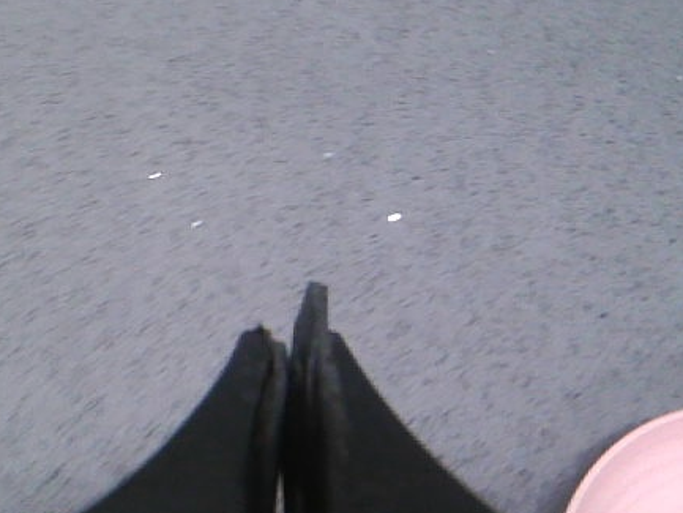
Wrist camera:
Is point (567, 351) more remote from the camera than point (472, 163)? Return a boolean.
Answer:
false
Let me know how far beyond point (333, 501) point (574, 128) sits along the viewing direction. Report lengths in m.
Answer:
0.380 m
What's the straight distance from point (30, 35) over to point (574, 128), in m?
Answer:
0.330 m
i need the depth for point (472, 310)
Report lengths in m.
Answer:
0.380 m
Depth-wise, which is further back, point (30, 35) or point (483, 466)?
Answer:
point (30, 35)
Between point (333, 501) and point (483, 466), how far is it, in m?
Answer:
0.276 m
